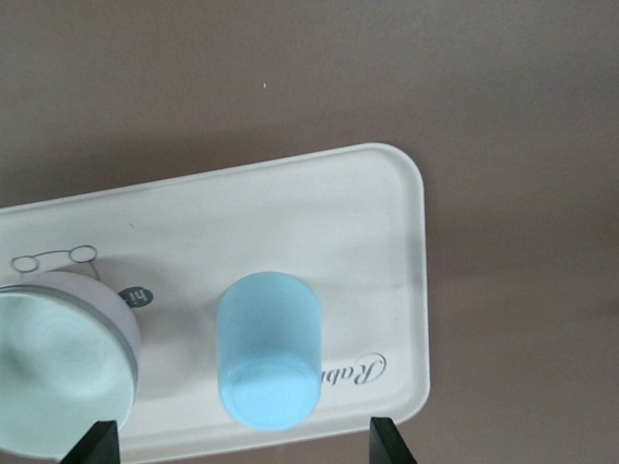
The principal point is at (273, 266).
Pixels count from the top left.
<question>How is the light blue cup positioned relative to the gripper's fingertips? Answer with x, y, z in millimeters, where the camera axes are x right, y down, z forward.</question>
<answer>(7, -33, 81)</answer>
